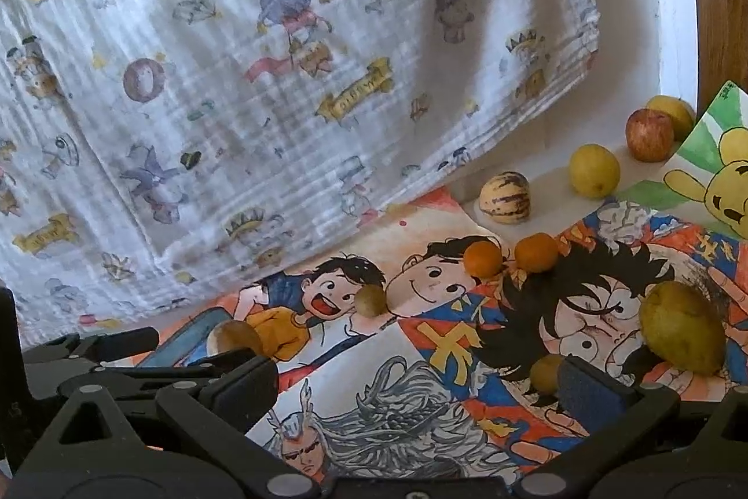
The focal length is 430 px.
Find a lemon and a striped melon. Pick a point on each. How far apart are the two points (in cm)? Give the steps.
Lemon: pixel (594, 171), depth ≈ 40.9 cm
Striped melon: pixel (504, 199), depth ≈ 40.5 cm
Offset in the image plane ≈ 10.2 cm
Depth offset = 40.9 - 40.5 = 0.4 cm
Total distance = √(offset in the image plane² + depth offset²) = √(10.2² + 0.4²) = 10.2 cm
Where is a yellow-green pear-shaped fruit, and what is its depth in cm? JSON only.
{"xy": [682, 335], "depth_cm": 23.6}
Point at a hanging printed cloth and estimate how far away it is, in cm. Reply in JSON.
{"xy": [239, 59], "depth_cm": 28.7}
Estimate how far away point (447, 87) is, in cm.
38.5
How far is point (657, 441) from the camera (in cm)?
7.1
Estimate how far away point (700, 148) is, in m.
0.434
